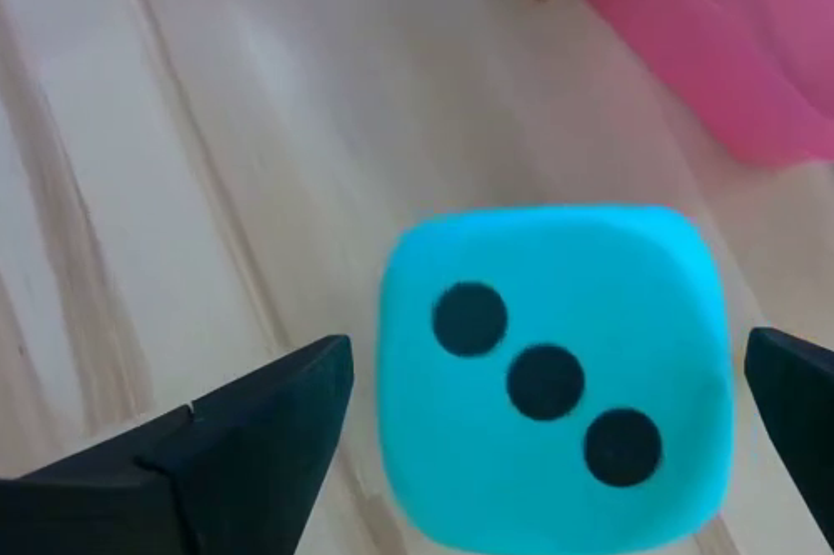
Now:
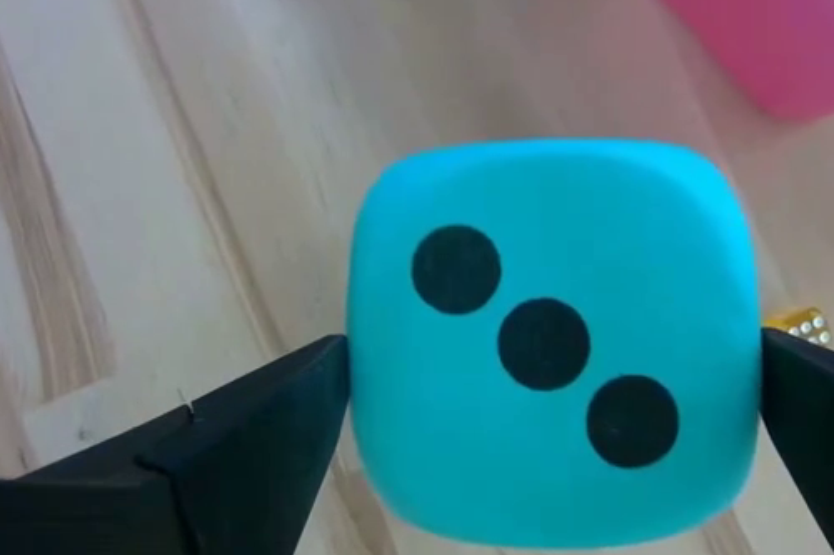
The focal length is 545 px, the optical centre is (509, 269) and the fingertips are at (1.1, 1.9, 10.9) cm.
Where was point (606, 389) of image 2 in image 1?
[600, 419]
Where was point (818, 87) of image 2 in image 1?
[782, 145]
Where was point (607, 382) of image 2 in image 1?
[601, 414]
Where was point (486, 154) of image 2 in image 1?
[495, 222]
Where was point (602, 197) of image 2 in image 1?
[594, 254]
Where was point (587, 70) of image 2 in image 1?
[580, 126]
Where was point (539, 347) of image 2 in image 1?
[541, 384]
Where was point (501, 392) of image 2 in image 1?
[508, 423]
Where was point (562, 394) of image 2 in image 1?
[561, 424]
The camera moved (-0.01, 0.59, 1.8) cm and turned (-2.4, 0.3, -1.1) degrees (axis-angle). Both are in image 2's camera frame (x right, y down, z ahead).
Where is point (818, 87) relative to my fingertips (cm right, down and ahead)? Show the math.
Same point in image 1: (782, 145)
Lens distortion: small
Corrected for the turn = (782, 145) rotated by (2.4, -0.3, 1.1) degrees = (784, 126)
Shift in y = 126 − 87 = 39 px
Pixels from centre = 126 − 269 = -143 px
Depth = (focal length × move down − pixels from centre × move ahead) ÷ shift = (545 × 0.59 − (-143) × 1.8) ÷ 39 = (321.55 − (-257.4)) ÷ 39 = 578.95 ÷ 39 = 14.8 cm
Right of the camera = (x − centre x) × depth ÷ focal length = (818 − 509) × 14.8 ÷ 545 = 8.4 cm
Down from the camera = (y − centre y) × depth ÷ focal length = (87 − 269) × 14.8 ÷ 545 = -4.9 cm
From the fingertips = (right, down, depth) − fingertips = (8.4, -4.9, 14.8) − (1.1, 1.9, 10.9) = (7.3, -6.8, 3.9) cm
Between the fingers? no
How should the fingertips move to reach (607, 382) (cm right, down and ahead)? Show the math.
Same point in image 1: (601, 414)
Lens distortion: small, but there's too little parallax to triangulate reliably
Depth by eye ≈ 10.2 cm
Right of the camera = (x − centre x) × depth ÷ focal length = (607 − 509) × 10.2 ÷ 545 = 1.8 cm
Down from the camera = (y − centre y) × depth ÷ focal length = (382 − 269) × 10.2 ÷ 545 = 2.1 cm
From the fingertips = (right, down, depth) − fingertips = (1.8, 2.1, 10.2) − (1.1, 1.9, 10.9) = (0.7, 0.2, -0.7) cm
Between the fingers? yes
